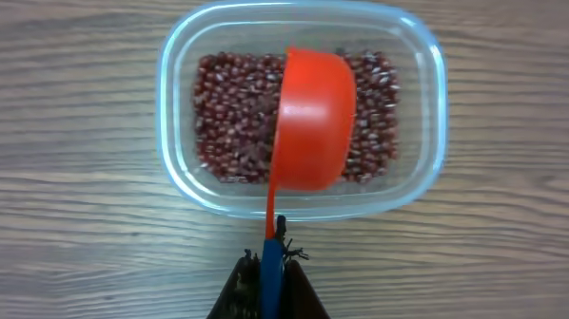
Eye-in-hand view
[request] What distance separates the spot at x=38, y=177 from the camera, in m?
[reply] About 0.219m
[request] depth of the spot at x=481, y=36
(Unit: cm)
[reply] About 25.5cm
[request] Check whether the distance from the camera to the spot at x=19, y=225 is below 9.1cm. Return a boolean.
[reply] False
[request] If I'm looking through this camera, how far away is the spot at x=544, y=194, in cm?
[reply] About 26.2cm
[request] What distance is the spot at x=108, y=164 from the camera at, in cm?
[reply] About 22.4cm
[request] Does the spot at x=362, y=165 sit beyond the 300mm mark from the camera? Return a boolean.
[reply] False
